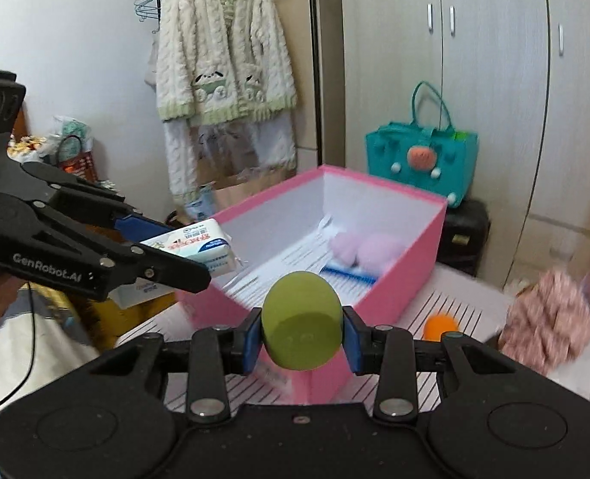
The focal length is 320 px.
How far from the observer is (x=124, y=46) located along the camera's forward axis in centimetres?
120.0

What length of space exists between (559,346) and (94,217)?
38.7 cm

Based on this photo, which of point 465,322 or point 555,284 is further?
point 465,322

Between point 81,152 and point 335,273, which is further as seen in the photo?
point 81,152

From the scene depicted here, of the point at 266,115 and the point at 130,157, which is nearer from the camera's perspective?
the point at 266,115

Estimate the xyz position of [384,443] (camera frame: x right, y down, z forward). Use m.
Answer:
(0.016, 0.036, 0.046)

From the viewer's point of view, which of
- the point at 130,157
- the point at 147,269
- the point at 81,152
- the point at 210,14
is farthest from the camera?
the point at 130,157

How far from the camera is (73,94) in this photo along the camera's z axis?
1.118 m

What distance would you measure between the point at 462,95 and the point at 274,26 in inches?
29.58

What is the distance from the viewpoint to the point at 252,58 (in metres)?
1.095

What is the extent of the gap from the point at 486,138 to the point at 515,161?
0.122 m

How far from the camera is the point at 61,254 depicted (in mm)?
109

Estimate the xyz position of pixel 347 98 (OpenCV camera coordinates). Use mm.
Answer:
(188, -510, 1065)

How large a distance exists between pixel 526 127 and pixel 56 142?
1774 millimetres

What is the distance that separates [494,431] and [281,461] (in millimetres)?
39

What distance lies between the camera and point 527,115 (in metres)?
0.731

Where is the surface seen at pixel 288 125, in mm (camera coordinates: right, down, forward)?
(-29, -506, 1355)

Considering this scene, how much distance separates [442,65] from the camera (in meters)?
0.821

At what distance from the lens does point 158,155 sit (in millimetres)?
1595

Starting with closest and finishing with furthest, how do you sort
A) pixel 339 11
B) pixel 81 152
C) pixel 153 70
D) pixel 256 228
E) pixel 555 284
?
pixel 555 284 < pixel 256 228 < pixel 339 11 < pixel 81 152 < pixel 153 70

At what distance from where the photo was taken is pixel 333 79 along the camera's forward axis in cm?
121.9

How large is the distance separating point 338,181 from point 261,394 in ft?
1.070

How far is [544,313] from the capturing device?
23.0cm
